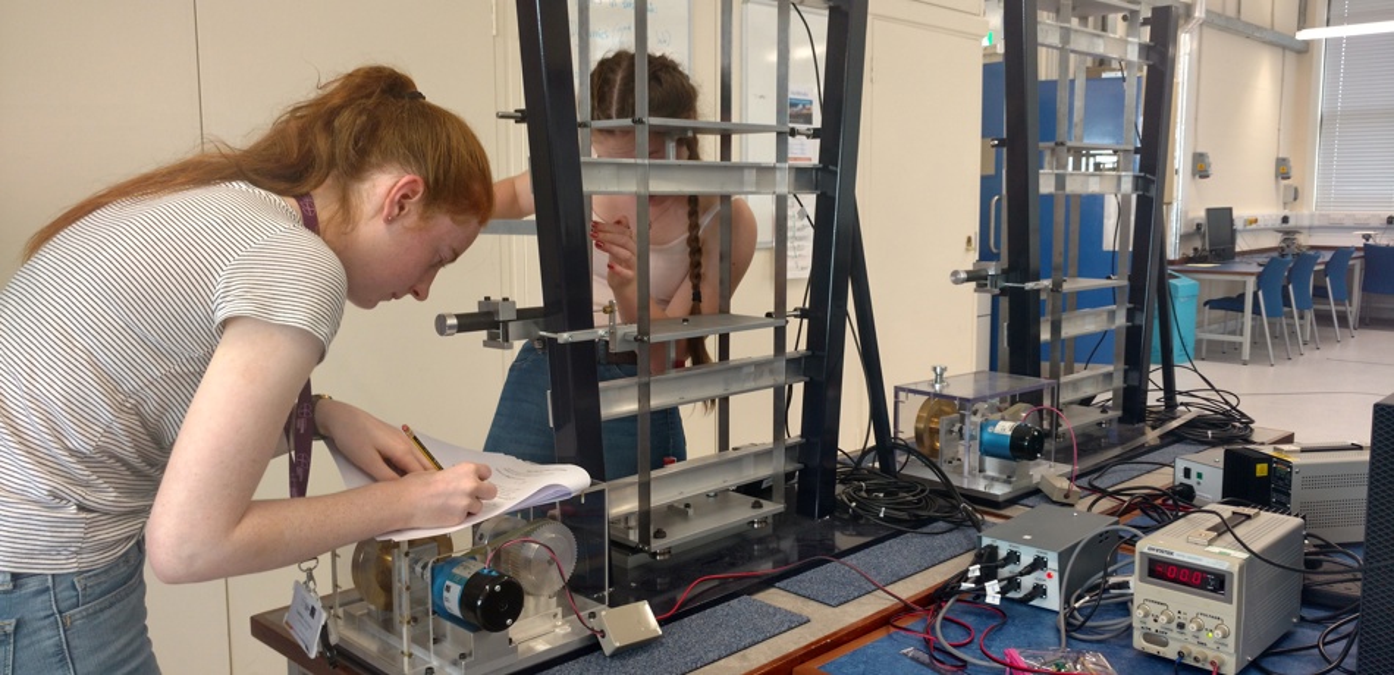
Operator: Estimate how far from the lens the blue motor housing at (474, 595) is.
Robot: Approximately 149.7 cm
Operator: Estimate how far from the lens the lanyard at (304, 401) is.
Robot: Approximately 157.2 cm
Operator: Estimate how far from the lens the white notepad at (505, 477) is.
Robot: Approximately 162.3 cm
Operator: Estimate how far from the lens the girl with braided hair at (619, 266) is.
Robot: Approximately 199.4 cm
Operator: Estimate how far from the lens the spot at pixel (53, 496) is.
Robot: Approximately 135.7 cm
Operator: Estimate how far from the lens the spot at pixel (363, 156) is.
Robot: Approximately 144.5 cm
